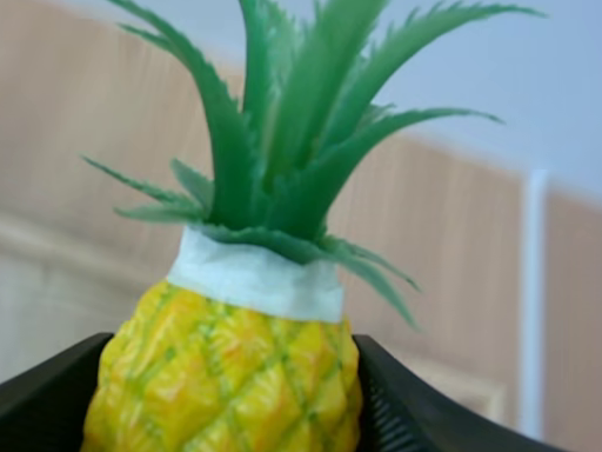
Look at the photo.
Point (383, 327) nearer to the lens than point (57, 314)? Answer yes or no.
No.
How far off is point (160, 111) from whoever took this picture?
Around 27.7 centimetres.
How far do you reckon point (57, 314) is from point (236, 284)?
About 15.6 centimetres.
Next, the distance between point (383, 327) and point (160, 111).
Best guess: 18.5 centimetres.
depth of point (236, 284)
I'd estimate 8.9 centimetres.
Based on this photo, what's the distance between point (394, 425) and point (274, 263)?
Estimated: 3.7 centimetres.
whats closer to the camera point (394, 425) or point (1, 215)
Point (394, 425) sits closer.
